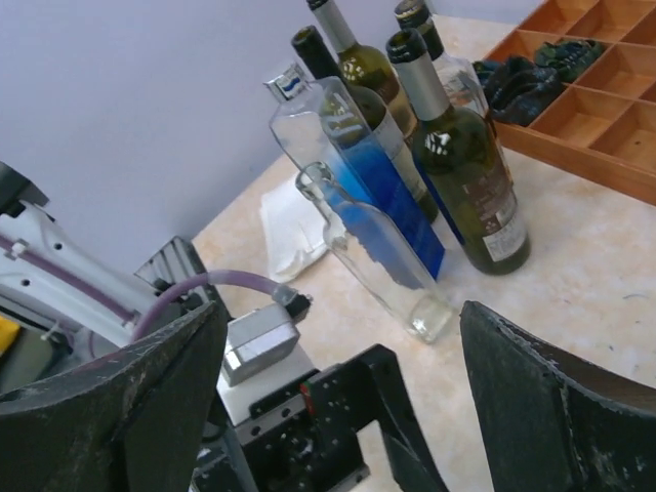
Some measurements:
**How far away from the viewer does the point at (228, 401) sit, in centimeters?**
Looking through the camera, the point at (228, 401) is about 25.4cm away.

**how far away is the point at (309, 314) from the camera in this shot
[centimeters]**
The depth of the point at (309, 314) is 62.9cm.

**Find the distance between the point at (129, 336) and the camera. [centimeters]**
The estimated depth of the point at (129, 336) from the camera is 37.2cm.

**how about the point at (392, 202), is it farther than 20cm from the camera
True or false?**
true

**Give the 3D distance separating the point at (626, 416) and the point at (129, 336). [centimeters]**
Between the point at (626, 416) and the point at (129, 336), the distance is 37.6cm.

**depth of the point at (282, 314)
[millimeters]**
The point at (282, 314) appears at a camera distance of 248mm.

